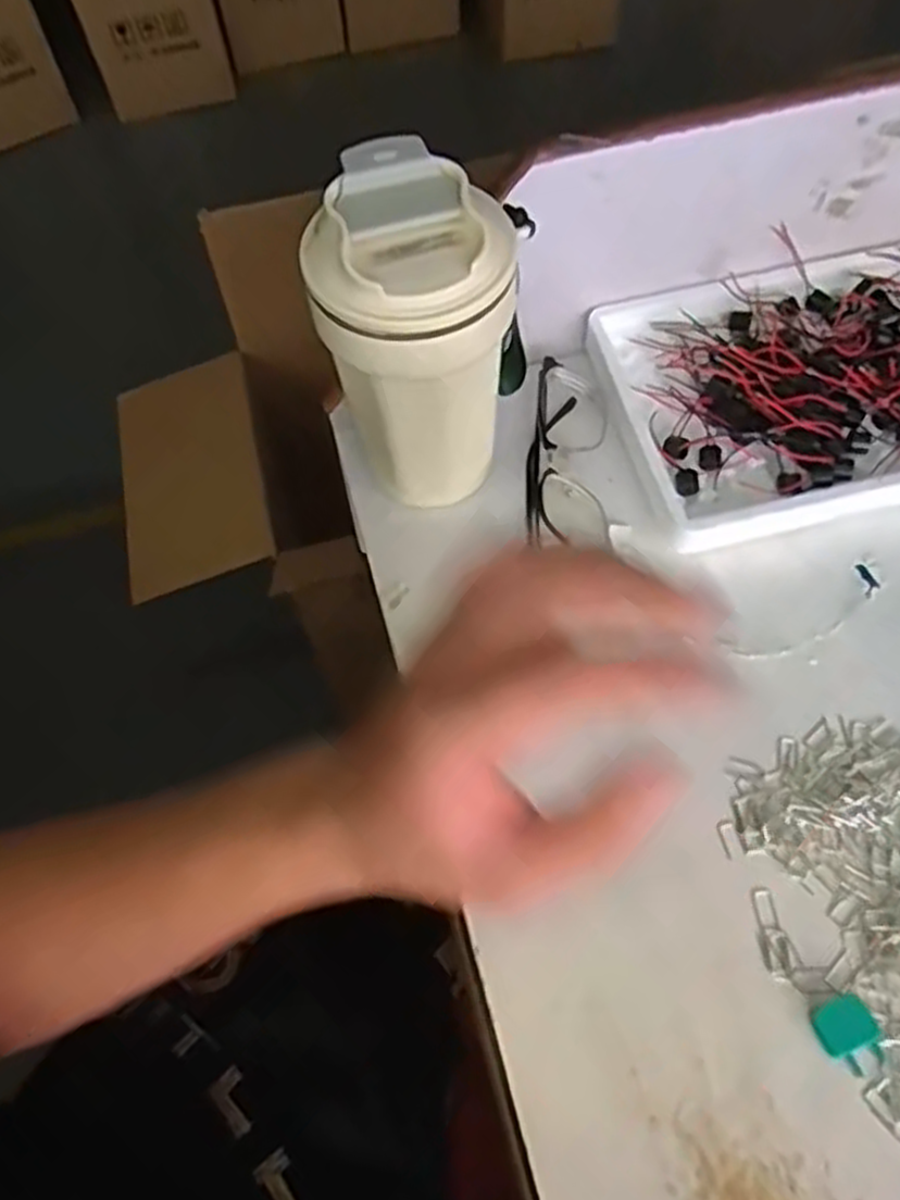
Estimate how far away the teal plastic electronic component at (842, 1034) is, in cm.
32.1
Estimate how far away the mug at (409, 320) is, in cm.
39.8
